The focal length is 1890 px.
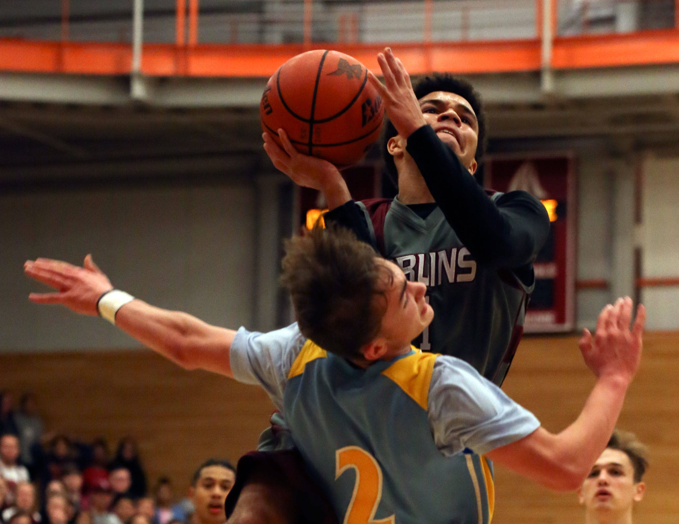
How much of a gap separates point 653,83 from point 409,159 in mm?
14313

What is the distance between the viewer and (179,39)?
70.4ft

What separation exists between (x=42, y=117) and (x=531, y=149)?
5879 mm

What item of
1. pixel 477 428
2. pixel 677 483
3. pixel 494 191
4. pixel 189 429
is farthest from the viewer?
pixel 189 429

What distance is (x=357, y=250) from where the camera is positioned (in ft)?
14.7

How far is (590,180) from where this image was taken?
22351 millimetres

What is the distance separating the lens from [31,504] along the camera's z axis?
56.9ft

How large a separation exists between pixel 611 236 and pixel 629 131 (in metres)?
1.26

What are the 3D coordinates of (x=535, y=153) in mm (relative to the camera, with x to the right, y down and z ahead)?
(2331, -1293, 22474)

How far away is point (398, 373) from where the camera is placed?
456 centimetres

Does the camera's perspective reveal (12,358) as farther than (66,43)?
Yes

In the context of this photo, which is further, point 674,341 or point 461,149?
point 674,341

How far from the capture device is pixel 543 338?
21474 millimetres

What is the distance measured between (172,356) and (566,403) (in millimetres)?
15896

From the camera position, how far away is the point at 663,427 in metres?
19.9

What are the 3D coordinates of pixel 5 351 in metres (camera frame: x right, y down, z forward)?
(-4.54, 1.22, 25.70)

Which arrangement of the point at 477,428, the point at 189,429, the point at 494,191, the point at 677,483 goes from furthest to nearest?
the point at 189,429 > the point at 677,483 > the point at 494,191 > the point at 477,428

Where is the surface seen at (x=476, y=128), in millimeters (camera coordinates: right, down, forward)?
(442, -432, 6080)

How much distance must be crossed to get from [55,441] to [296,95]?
52.9 ft

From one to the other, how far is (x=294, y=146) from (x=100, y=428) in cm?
1890

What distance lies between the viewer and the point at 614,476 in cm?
988

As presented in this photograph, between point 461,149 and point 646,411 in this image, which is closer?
point 461,149

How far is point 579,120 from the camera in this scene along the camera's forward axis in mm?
22412
